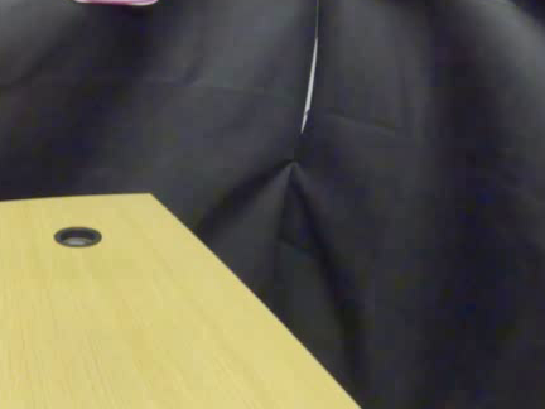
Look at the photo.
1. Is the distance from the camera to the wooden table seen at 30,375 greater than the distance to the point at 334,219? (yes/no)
no
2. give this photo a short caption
corner of a desk against dark fabric
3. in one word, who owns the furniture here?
unknown
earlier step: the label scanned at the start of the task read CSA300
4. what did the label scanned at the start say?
the label read CSA300.
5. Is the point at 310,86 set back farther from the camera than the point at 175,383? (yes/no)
yes
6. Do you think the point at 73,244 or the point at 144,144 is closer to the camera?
point at 73,244
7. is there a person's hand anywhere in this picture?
no, no hand in view
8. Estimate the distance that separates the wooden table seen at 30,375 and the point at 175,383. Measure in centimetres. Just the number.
10.0
